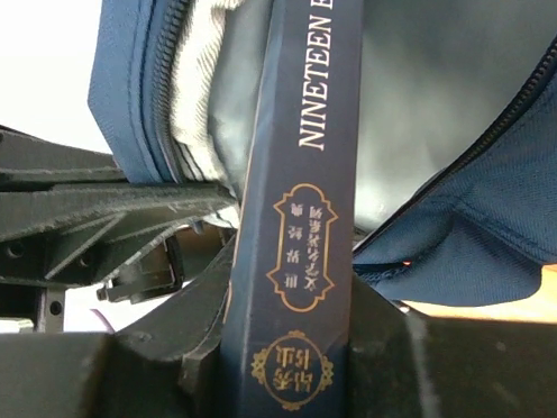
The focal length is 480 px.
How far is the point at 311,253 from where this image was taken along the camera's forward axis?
76 mm

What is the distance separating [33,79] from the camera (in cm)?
70.5

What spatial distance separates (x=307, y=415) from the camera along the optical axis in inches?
2.81

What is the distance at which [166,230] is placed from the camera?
0.189 metres

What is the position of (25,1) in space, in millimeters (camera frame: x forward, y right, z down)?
(677, -365, -299)

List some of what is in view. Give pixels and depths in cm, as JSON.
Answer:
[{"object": "navy book", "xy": [308, 90], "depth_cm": 8.6}]

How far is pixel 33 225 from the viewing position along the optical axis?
0.153 metres

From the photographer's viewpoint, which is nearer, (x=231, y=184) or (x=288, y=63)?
(x=288, y=63)

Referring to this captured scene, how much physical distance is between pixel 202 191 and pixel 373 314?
9.1cm

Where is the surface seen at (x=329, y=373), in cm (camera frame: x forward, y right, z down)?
(7.3, 0.8, 2.4)

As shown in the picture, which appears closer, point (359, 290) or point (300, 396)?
point (300, 396)

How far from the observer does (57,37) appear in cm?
70.6

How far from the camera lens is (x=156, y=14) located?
0.343ft

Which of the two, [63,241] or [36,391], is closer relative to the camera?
[36,391]

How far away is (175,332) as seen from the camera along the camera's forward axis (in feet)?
0.271

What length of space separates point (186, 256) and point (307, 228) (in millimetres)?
482

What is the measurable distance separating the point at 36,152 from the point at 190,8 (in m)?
0.086

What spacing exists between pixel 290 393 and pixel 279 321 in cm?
1.0
